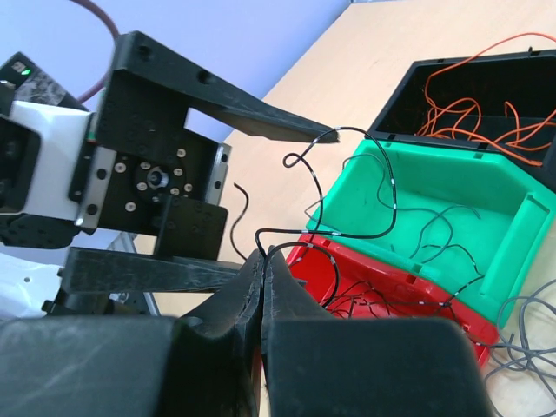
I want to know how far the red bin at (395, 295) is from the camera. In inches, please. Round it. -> Roughly 12in.
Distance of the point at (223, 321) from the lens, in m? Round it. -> About 0.07m.
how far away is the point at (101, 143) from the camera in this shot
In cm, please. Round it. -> 18cm, roughly.
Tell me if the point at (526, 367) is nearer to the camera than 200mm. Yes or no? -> No
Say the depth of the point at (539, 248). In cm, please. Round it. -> The depth is 29cm.
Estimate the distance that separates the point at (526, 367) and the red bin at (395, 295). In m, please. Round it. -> Somewhere around 0.10m.
